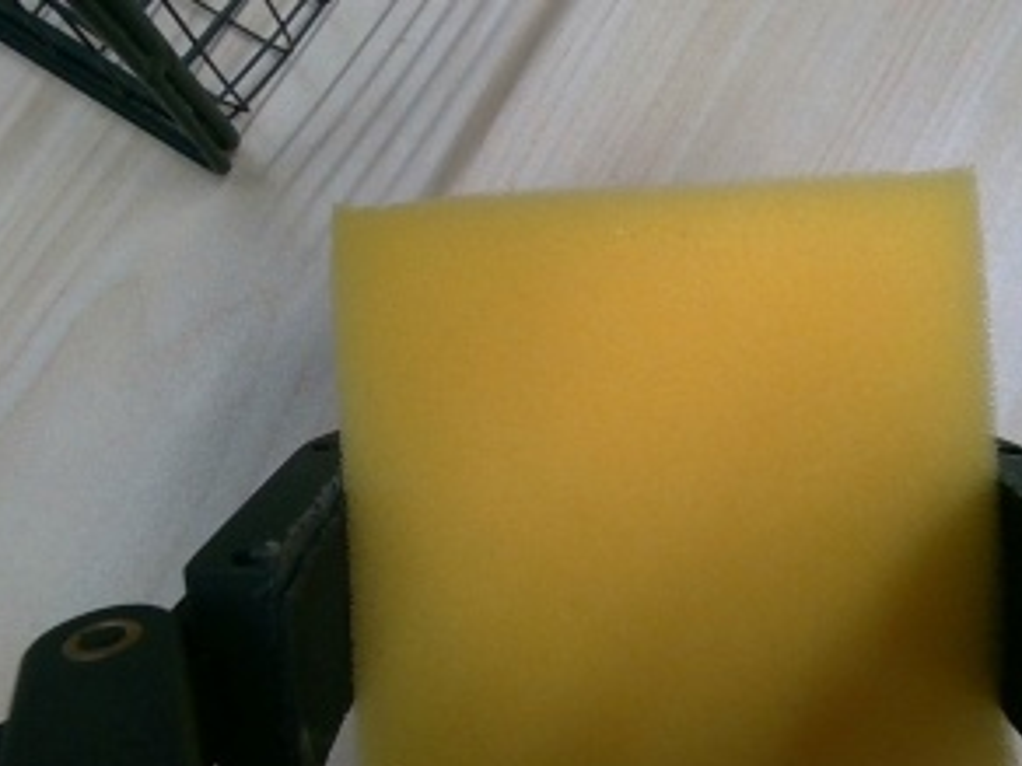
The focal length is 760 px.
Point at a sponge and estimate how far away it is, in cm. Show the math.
Position in the image: (663, 673)
Edges: (351, 537), (991, 504)
Apparent size = √((991 − 351)² + (537 − 504)²) = 641 px
Physical size ≈ 7.0 cm
Depth = focal length × physical size ÷ apparent size = 760 × 7.0 ÷ 641 = 8.3 cm
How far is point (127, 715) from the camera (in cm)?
5.5
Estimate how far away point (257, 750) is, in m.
0.069
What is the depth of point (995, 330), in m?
0.147
